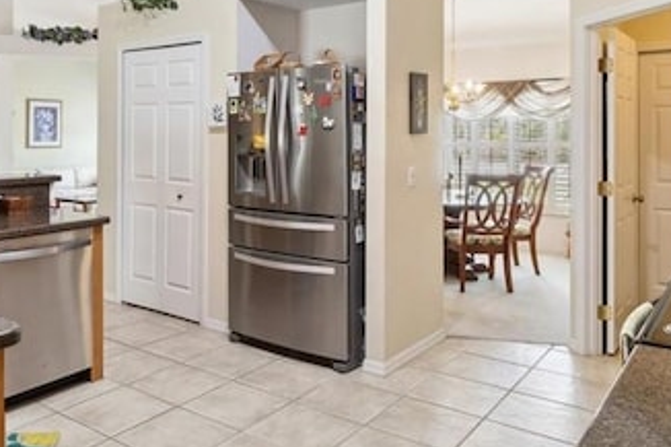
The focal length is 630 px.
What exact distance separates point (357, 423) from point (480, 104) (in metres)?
5.84

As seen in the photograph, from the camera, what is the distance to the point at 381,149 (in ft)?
11.3

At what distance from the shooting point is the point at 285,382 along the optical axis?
3459 mm

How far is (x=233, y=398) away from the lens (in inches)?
127

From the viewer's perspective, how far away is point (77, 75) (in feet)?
31.3

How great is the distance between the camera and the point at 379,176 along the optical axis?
3.49m

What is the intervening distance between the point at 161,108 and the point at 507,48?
198 inches

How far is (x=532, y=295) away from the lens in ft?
18.3

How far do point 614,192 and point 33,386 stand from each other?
3376 mm

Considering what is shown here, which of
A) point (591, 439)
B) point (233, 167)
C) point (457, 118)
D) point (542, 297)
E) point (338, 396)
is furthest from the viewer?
point (457, 118)

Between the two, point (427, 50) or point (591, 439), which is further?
point (427, 50)

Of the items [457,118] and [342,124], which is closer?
[342,124]

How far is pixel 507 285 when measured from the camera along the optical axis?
569 cm

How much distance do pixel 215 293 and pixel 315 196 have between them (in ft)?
3.77

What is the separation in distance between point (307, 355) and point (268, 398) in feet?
1.74

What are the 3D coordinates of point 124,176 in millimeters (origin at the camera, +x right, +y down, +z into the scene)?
(-1617, -363, 4651)

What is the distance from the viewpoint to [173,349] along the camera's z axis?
3892 mm

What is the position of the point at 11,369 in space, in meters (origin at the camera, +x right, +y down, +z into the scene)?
(-1.52, 0.68, 2.90)

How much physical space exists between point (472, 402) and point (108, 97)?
131 inches

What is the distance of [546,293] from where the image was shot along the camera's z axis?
223 inches

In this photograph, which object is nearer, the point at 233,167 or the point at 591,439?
the point at 591,439

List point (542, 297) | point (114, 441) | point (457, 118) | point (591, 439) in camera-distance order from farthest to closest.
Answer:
point (457, 118)
point (542, 297)
point (114, 441)
point (591, 439)

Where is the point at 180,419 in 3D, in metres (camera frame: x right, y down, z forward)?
(-0.73, 0.89, 2.97)
